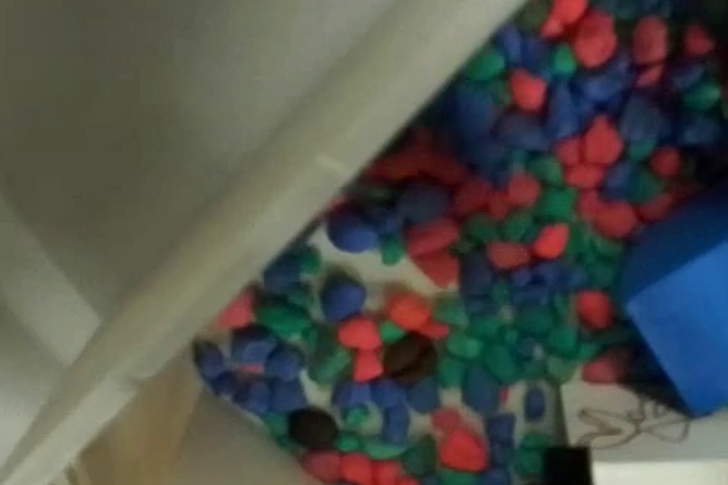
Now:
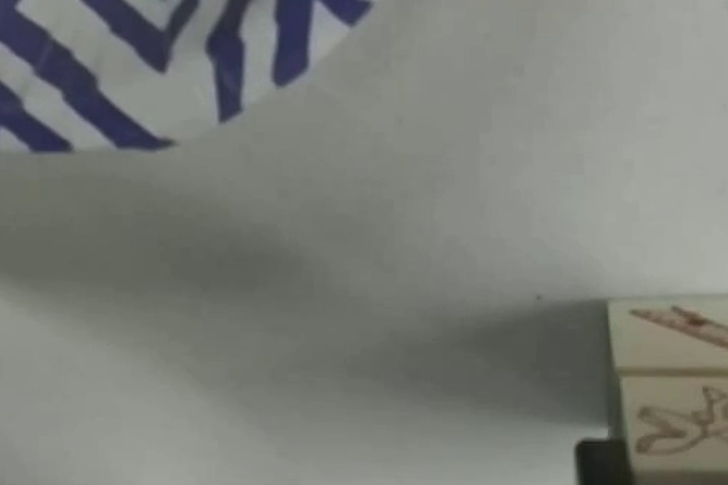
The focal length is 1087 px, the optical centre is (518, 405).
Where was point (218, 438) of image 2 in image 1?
out of view
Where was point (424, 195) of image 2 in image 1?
out of view
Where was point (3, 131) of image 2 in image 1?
out of view
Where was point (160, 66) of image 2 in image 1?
out of view
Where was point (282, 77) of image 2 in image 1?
out of view
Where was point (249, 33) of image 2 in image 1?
out of view
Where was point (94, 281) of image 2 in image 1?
out of view
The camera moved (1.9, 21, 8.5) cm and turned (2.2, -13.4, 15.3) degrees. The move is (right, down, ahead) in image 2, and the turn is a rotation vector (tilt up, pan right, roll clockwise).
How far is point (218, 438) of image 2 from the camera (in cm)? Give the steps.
In image 1: out of view, so can't triangulate
Depth ~ 23.1 cm
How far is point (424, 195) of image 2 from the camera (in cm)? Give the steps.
In image 1: out of view, so can't triangulate
Depth ~ 20.5 cm
